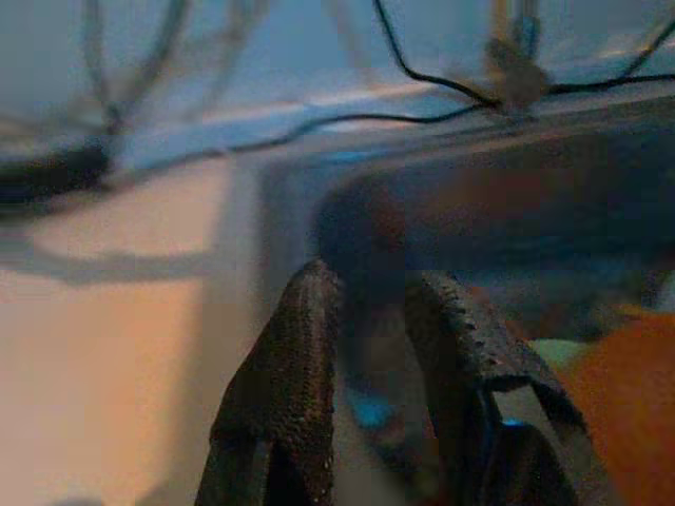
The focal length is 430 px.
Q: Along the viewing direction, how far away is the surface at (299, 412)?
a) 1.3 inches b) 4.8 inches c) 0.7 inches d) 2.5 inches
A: d
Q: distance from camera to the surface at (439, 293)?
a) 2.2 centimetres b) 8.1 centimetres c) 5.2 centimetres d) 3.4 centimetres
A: b
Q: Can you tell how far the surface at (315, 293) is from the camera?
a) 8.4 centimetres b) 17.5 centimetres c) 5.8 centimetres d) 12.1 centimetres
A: a
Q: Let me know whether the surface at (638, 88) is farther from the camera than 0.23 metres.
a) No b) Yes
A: b
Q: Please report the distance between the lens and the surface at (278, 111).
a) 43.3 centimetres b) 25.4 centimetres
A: a
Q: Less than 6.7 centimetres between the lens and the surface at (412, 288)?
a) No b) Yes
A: a
